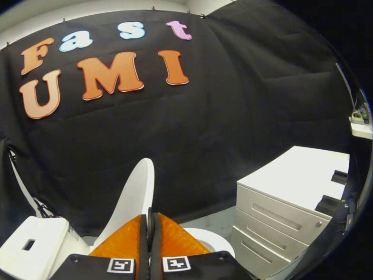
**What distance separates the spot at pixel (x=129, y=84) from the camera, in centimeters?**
The depth is 95.8 cm.

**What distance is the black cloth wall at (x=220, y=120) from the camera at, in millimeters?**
Depth: 1259 mm.

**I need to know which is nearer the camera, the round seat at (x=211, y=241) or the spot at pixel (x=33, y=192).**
The nearer one is the round seat at (x=211, y=241).

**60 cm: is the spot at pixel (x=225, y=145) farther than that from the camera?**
Yes

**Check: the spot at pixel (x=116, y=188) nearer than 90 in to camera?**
Yes

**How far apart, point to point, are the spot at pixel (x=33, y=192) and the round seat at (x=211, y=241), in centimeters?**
Straight line: 141.1 cm.

